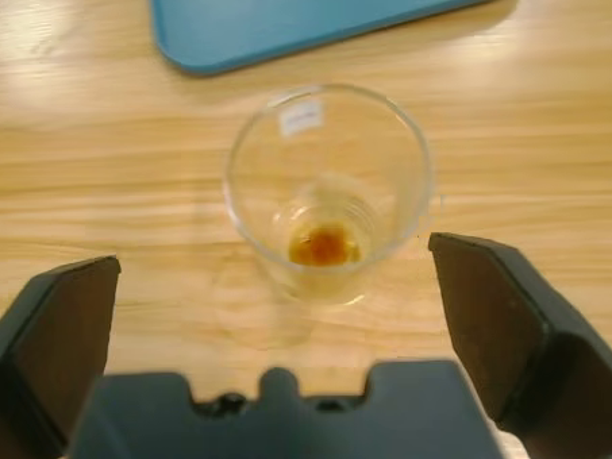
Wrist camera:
**Question:** Pixel (120, 53) is it farther from camera than pixel (460, 124)? True or false?
**Answer:** True

**Question:** What distance separates pixel (581, 176) from the camera?
**Answer:** From the viewpoint of this photo, pixel (581, 176) is 9 in away.

**Question:** Is the camera more than 4 in away from pixel (187, 289)? True or false?
**Answer:** True

**Question:** Guess how far pixel (134, 66) is from the lens.
**Answer:** Measured from the camera, pixel (134, 66) is 11 in away.

**Question:** how far away is pixel (584, 54) from the camera in this shot
**Answer:** The depth of pixel (584, 54) is 10 in.

**Question:** Between pixel (212, 247) and pixel (581, 176), what's the distance?
**Answer:** The Euclidean distance from pixel (212, 247) to pixel (581, 176) measures 8 in.

**Question:** Pixel (212, 247) is less than 5 in from camera, true? True or false?
**Answer:** False

